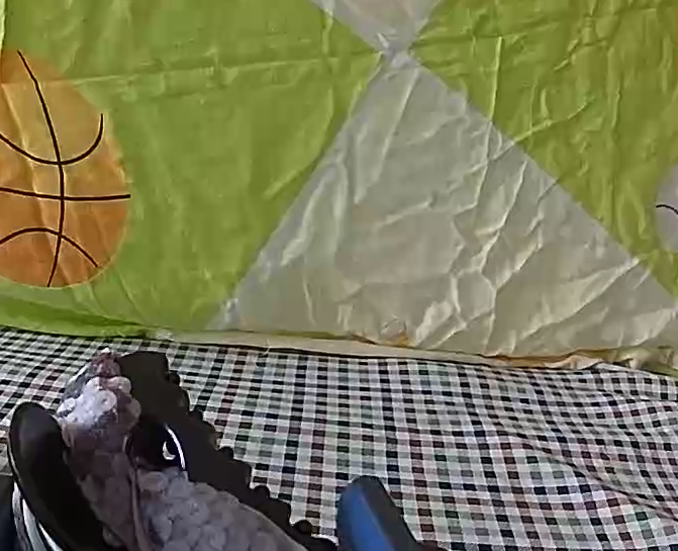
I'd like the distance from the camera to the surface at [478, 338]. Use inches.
About 17 inches
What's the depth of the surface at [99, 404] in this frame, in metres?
About 0.11 metres
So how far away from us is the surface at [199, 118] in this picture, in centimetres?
About 37 centimetres
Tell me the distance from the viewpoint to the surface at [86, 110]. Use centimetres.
About 35 centimetres
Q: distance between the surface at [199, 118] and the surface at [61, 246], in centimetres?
About 12 centimetres
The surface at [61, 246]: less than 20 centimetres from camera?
No
